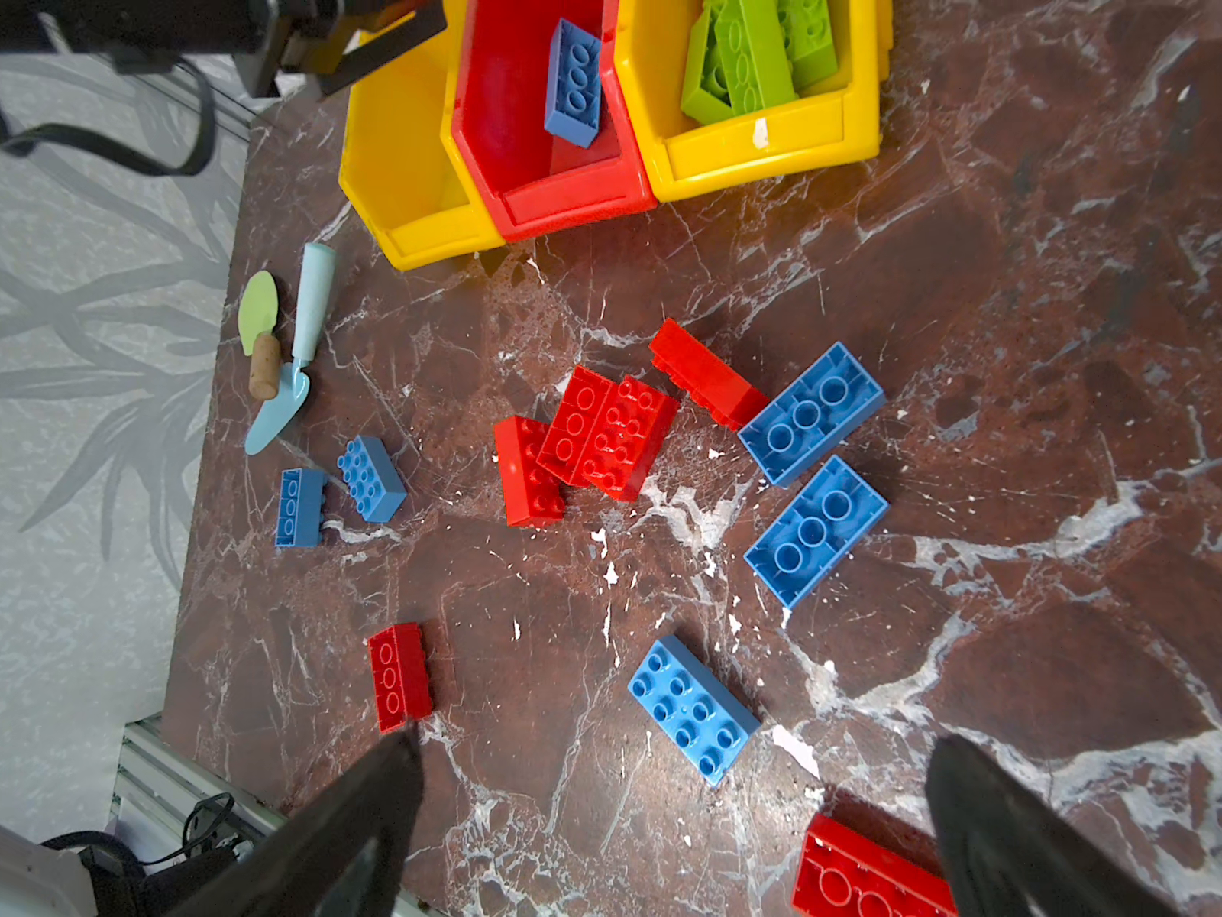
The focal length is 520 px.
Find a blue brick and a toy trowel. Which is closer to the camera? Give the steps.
Blue brick: at (703, 717), depth ≈ 25.6 cm
Toy trowel: at (316, 272), depth ≈ 48.0 cm
Comparison: 25.6 < 48.0
Closer to the camera: blue brick
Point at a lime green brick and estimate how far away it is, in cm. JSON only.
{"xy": [749, 36], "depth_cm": 25.9}
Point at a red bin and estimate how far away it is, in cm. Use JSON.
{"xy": [551, 186], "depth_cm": 32.0}
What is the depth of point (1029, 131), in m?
0.238
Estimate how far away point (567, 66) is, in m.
0.351
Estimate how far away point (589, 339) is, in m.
0.347
